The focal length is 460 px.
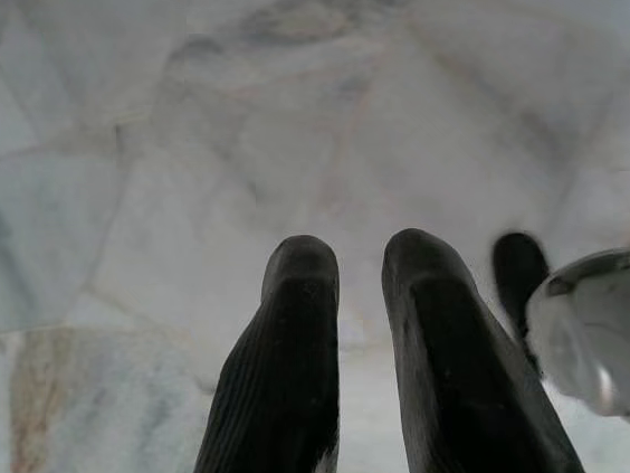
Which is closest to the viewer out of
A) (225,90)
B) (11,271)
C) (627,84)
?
(627,84)

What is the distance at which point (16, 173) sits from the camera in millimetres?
867

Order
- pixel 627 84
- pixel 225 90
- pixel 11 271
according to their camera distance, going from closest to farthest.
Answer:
pixel 627 84, pixel 225 90, pixel 11 271

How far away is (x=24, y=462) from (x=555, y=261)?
0.960 m

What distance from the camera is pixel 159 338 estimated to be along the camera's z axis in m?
0.772

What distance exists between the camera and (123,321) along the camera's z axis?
793 millimetres

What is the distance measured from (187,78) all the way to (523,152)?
0.540 meters

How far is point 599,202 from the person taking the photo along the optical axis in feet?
1.963

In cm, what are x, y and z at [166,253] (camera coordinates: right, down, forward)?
(-24.3, 2.8, 76.8)

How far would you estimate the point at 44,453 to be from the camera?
84.3cm

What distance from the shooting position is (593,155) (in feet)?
1.960

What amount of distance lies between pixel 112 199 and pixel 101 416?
0.373m

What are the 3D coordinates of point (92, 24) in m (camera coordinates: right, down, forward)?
(-0.402, -0.383, 0.838)

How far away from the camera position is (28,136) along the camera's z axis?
2.827 ft

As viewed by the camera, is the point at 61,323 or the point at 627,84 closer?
the point at 627,84

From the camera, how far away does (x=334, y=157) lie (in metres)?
0.682

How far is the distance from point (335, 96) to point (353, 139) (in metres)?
0.070

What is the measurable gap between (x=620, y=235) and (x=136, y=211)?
73.4cm

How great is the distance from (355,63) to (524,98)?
0.242 meters

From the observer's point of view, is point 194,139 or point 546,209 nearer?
point 546,209

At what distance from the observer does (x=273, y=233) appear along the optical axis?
0.711 metres

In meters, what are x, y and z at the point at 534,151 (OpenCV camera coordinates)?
(0.298, -0.115, 0.613)

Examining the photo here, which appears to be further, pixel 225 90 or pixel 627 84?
pixel 225 90
